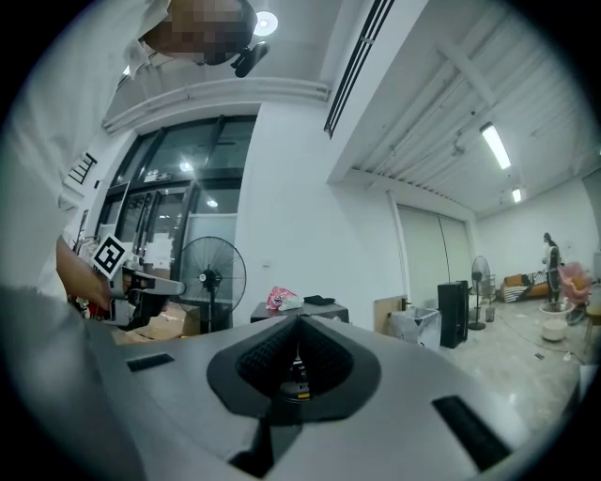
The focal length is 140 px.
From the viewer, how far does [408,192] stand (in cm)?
228.8

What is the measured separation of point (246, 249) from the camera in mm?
1598

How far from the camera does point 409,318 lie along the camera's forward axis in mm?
1339

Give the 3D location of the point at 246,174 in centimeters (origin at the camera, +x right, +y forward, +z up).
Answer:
(-79.3, 181.1, 99.1)

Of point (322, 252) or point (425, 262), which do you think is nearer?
point (322, 252)

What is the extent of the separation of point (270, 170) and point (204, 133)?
2.323 metres

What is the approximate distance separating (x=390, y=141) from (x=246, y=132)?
2.837 meters

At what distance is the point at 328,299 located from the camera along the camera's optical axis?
3.764 ft

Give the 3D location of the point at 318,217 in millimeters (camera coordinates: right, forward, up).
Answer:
(208, 1859, 362)

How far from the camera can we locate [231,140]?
2465mm

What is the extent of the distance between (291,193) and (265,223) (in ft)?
1.825

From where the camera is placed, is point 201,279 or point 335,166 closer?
point 201,279

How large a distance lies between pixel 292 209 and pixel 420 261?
256.6cm

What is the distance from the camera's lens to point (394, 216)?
2.133m

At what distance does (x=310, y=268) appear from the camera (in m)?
1.690

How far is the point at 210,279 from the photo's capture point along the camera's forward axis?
117.0 cm

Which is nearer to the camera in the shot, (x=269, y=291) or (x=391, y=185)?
(x=269, y=291)
